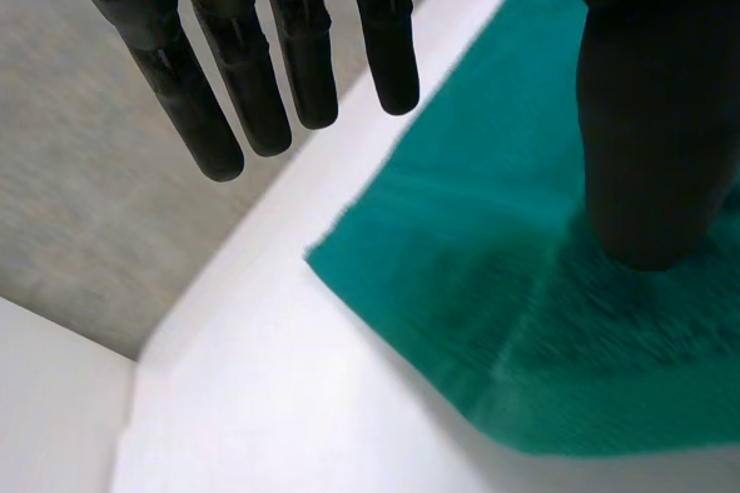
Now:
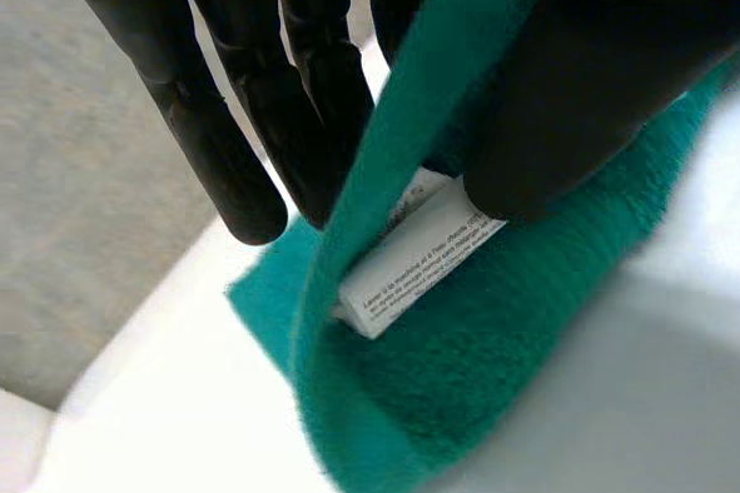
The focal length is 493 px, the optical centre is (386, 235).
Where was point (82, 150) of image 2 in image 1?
[151, 120]
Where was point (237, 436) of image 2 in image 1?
[332, 385]
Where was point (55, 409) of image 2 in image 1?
[135, 359]
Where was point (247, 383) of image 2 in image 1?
[335, 340]
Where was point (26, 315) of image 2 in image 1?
[107, 274]
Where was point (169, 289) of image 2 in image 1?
[235, 251]
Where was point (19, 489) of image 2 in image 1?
[117, 426]
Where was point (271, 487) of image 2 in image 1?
[373, 428]
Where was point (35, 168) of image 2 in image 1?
[111, 137]
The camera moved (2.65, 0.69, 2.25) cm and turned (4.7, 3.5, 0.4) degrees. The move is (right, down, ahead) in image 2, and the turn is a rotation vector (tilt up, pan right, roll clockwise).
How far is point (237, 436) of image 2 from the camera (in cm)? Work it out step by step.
Same point in image 1: (332, 385)
Lens distortion: small
Corrected for the turn = (332, 385) rotated by (-4.7, -3.5, -0.4) degrees = (300, 432)
Parallax in x = 300 - 237 = 63 px
Pixels from centre = 300 - 386 = -86 px
Depth = (focal length * move right - pixels from centre * move ahead) / parallax = (493 * 2.65 - (-86) * 2.25) / 63 = (1306.45 - (-193.5)) / 63 = 1499.95 / 63 = 23.8 cm
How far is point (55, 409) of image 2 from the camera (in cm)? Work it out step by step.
Same point in image 1: (135, 359)
Lens distortion: small
Corrected for the turn = (135, 359) rotated by (-4.7, -3.5, -0.4) degrees = (90, 410)
Parallax in x = 90 - 55 = 35 px
Pixels from centre = 90 - 386 = -296 px
Depth = (focal length * move right - pixels from centre * move ahead) / parallax = (493 * 2.65 - (-296) * 2.25) / 35 = (1306.45 - (-666)) / 35 = 1972.45 / 35 = 56.4 cm
